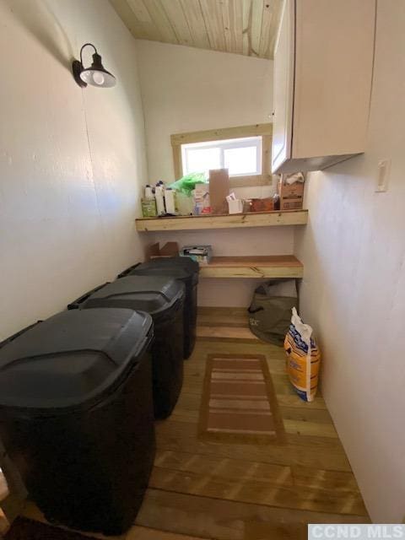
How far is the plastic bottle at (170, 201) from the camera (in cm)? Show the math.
Endpoints: (169, 188), (171, 214)
Actual span ≈ 26.8 cm
Span in pixels = sqrt((171 - 169)^2 + (214 - 188)^2) = 26 px
Focal length ≈ 220 px
Distance from the camera = focal length * actual span / span in pixels = 220 * 26.8 / 26 = 226.8 cm
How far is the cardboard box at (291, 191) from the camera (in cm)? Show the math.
Endpoints: (294, 173), (294, 210)
Actual span ≈ 32.3 cm
Span in pixels = 210 - 173 = 37 px
Distance from the camera = focal length * actual span / span in pixels = 220 * 32.3 / 37 = 192.1 cm
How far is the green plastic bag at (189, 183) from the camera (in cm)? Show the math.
Endpoints: (176, 191), (205, 172)
Actual span ≈ 35.4 cm
Span in pixels = sqrt((205 - 176)^2 + (191 - 172)^2) = 35 px
Distance from the camera = focal length * actual span / span in pixels = 220 * 35.4 / 35 = 222.5 cm
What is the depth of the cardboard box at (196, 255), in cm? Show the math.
Endpoints: (180, 255), (211, 254)
Actual span ≈ 30.5 cm
Span in pixels = sqrt((211 - 180)^2 + (255 - 254)^2) = 31 px
Distance from the camera = focal length * actual span / span in pixels = 220 * 30.5 / 31 = 216.5 cm
